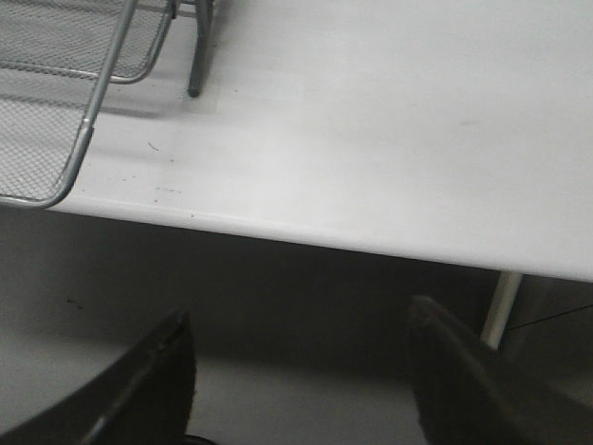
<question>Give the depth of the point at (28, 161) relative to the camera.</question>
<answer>0.380 metres or so.</answer>
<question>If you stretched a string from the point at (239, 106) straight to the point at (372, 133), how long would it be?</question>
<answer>approx 0.118 metres</answer>
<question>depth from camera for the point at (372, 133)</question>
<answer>Approximately 0.402 metres.</answer>
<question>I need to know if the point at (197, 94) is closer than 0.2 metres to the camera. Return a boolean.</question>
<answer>False</answer>
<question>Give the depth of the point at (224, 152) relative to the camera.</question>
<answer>About 0.391 metres from the camera.</answer>
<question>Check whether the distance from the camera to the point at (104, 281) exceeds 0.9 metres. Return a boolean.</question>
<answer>True</answer>
